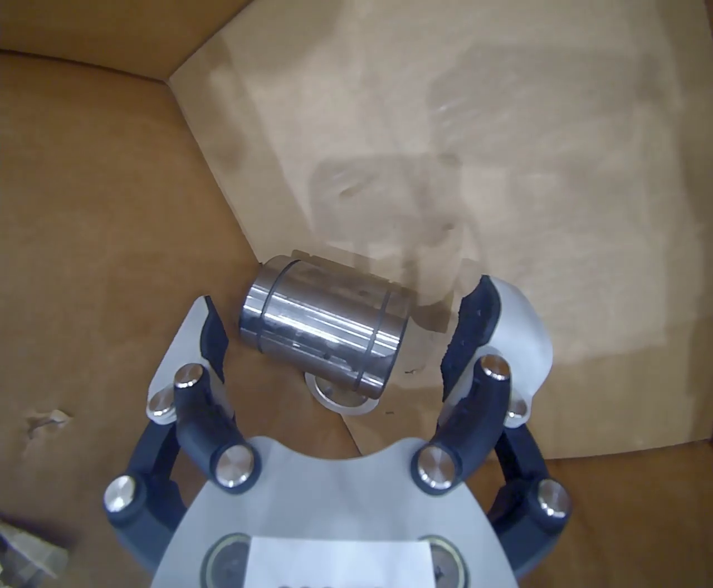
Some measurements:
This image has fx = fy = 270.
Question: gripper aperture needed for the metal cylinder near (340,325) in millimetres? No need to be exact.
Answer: 48 millimeters.

